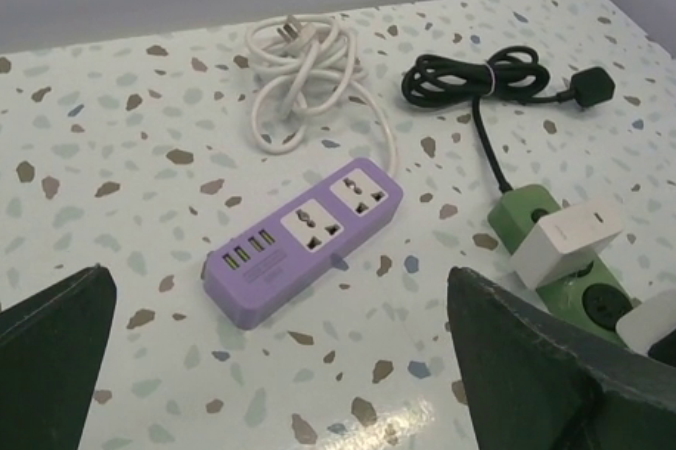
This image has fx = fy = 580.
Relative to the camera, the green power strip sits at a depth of 40.6 centimetres.
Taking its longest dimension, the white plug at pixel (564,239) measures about 7.8 centimetres.
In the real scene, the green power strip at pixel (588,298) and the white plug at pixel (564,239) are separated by 6.9 centimetres, point to point.
